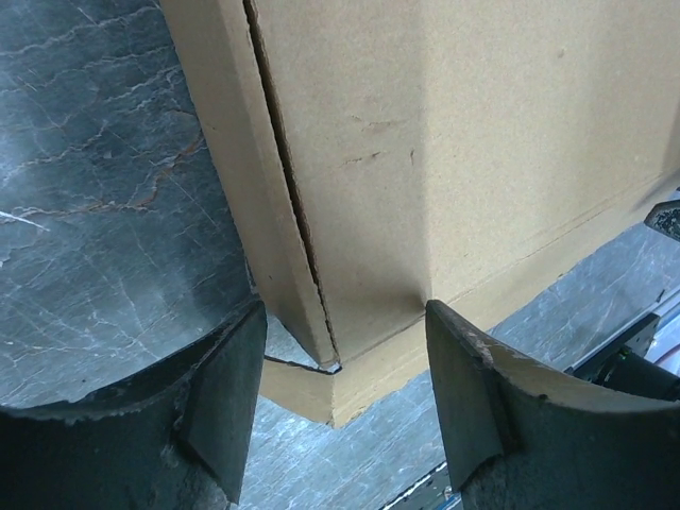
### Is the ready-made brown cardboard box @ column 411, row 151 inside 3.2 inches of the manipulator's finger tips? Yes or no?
yes

